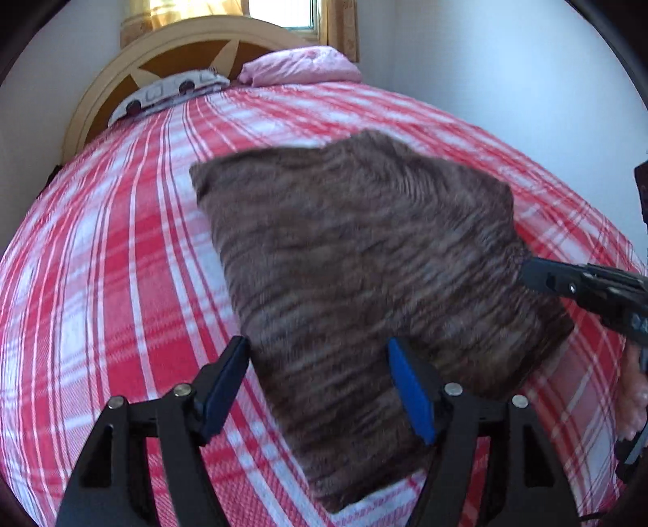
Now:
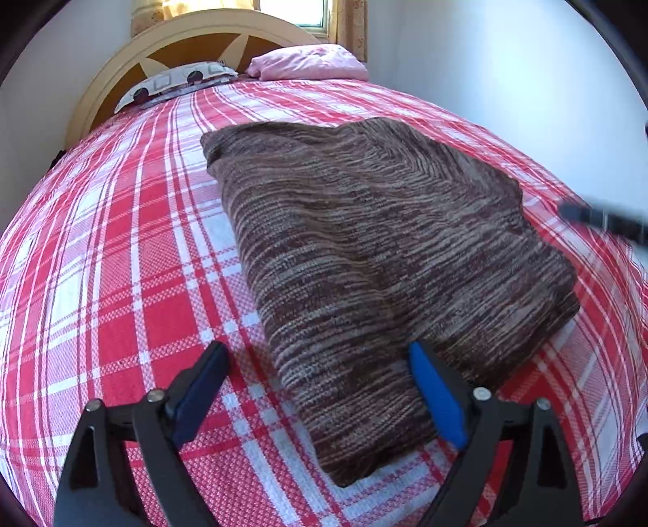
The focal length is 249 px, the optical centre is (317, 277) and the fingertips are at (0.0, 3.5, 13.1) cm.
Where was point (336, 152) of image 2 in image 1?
[323, 178]
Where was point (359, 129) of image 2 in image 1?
[347, 147]
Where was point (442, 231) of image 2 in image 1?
[428, 262]
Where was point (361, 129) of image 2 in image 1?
[349, 148]
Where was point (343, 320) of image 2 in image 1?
[325, 366]
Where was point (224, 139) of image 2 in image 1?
[212, 170]
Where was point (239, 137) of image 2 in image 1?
[226, 167]
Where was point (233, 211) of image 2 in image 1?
[225, 253]
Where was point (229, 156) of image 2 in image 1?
[216, 190]
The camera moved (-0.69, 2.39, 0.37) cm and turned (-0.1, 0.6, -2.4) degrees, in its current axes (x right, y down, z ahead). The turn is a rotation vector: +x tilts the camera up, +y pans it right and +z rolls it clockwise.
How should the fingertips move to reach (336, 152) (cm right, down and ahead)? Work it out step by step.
Match in image 1: (323, 178)
Lens distortion: too large to triangulate
Depth by eye ≈ 19.4 cm
Right of the camera ≈ 1.7 cm
Down from the camera ≈ -10.7 cm
From the fingertips = (right, down, depth) − fingertips = (1.7, -10.7, 19.4) − (0.0, 3.5, 13.1) = (1.7, -14.2, 6.3) cm
If I closed now, would that point be between the fingertips? no
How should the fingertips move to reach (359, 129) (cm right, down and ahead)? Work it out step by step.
Match in image 1: (347, 147)
Lens distortion: too large to triangulate
Depth by eye ≈ 21.4 cm
Right of the camera ≈ 4.2 cm
Down from the camera ≈ -14.7 cm
From the fingertips = (right, down, depth) − fingertips = (4.2, -14.7, 21.4) − (0.0, 3.5, 13.1) = (4.2, -18.2, 8.3) cm
If I closed now, would that point be between the fingertips? no
